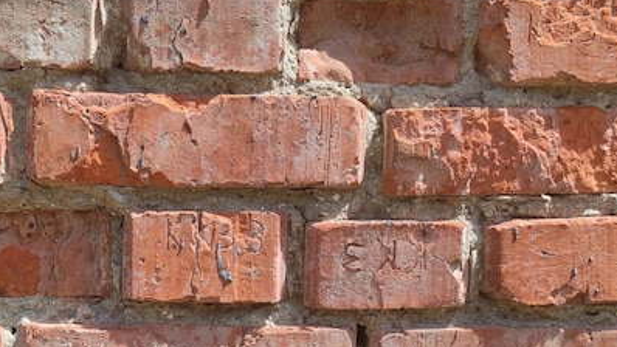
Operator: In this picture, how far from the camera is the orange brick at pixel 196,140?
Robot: 40.3 inches.
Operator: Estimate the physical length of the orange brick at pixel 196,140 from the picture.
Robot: 9.8 inches.
